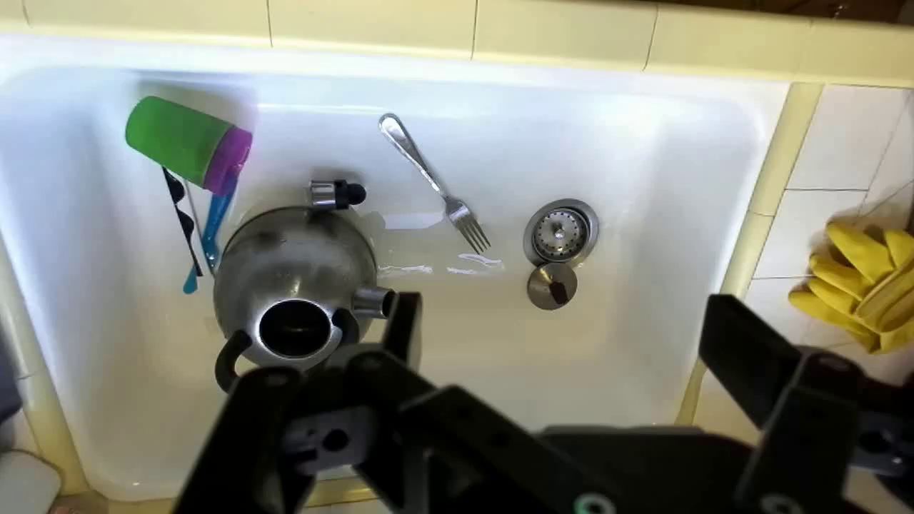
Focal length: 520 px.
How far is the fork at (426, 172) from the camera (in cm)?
68.4
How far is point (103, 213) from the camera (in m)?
0.56
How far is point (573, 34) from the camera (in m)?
0.44
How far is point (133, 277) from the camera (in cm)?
62.0
